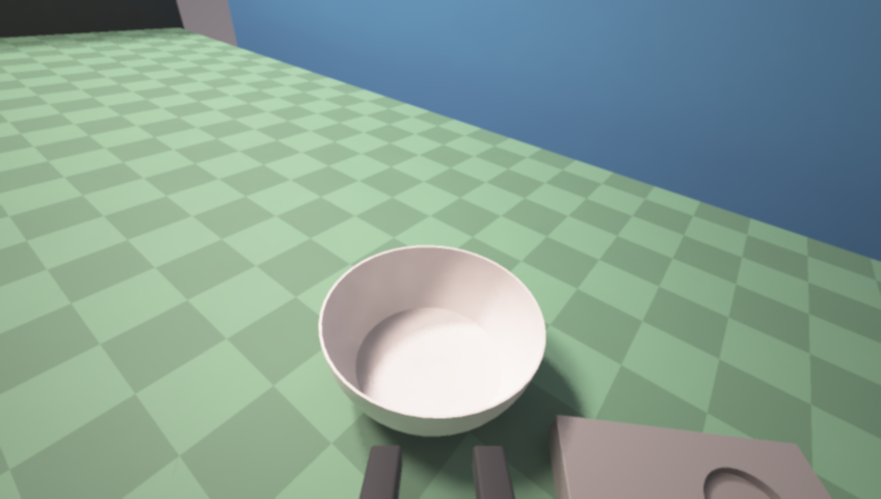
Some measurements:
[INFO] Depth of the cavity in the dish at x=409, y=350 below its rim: 4 cm
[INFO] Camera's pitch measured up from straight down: 53 degrees
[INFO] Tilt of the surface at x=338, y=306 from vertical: 12 degrees
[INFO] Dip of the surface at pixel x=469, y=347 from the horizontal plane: 0 degrees
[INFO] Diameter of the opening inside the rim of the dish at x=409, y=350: 11 cm
